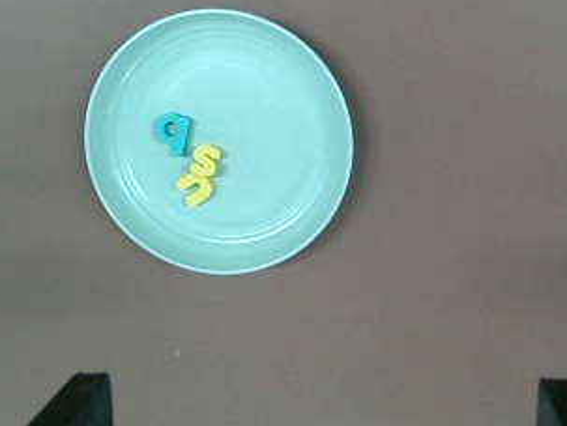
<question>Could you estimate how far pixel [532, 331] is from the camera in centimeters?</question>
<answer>57.0</answer>
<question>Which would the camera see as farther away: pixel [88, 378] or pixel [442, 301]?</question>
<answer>pixel [442, 301]</answer>
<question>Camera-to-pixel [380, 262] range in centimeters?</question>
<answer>57.3</answer>
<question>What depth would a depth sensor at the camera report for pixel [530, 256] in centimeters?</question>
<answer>55.3</answer>
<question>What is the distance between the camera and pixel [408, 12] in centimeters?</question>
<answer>51.6</answer>
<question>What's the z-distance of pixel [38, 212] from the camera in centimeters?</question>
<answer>60.6</answer>
